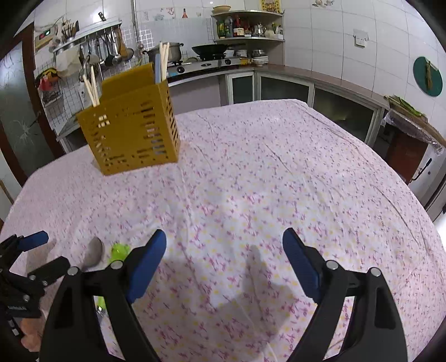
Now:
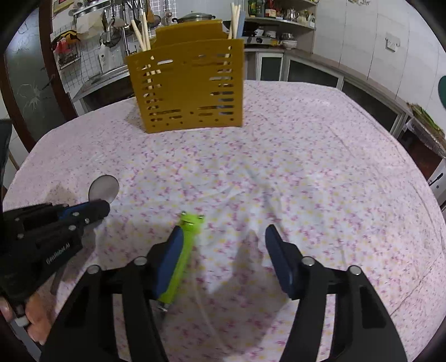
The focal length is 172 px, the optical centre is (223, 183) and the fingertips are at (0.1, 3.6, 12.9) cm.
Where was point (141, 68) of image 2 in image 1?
[89, 124]
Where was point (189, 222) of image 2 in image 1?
[117, 250]
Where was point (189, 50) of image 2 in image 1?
[121, 103]
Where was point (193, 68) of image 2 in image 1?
[126, 118]
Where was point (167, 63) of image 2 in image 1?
[105, 118]
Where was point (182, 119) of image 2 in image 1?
[128, 162]
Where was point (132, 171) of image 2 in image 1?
[91, 210]
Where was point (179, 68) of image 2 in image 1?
[116, 120]
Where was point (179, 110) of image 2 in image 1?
[123, 155]
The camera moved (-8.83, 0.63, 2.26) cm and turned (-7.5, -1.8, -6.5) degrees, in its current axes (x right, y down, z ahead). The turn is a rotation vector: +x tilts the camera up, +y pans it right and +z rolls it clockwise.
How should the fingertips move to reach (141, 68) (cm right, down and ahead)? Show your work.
Same point in image 1: (89, 124)
Lens distortion: too large to triangulate
Estimated depth ≈ 16.7 cm
Right of the camera ≈ -10.7 cm
Down from the camera ≈ -14.9 cm
From the fingertips = (right, down, depth) − fingertips = (-10.7, -14.9, 16.7) − (0.1, 3.6, 12.9) = (-10.8, -18.5, 3.8) cm
Between the fingers? no
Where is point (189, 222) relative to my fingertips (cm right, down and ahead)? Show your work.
Same point in image 1: (117, 250)
Lens distortion: too large to triangulate
Estimated depth ≈ 13.7 cm
Right of the camera ≈ -2.8 cm
Down from the camera ≈ 3.3 cm
From the fingertips = (right, down, depth) − fingertips = (-2.8, 3.3, 13.7) − (0.1, 3.6, 12.9) = (-2.9, -0.3, 0.8) cm
Between the fingers? maybe
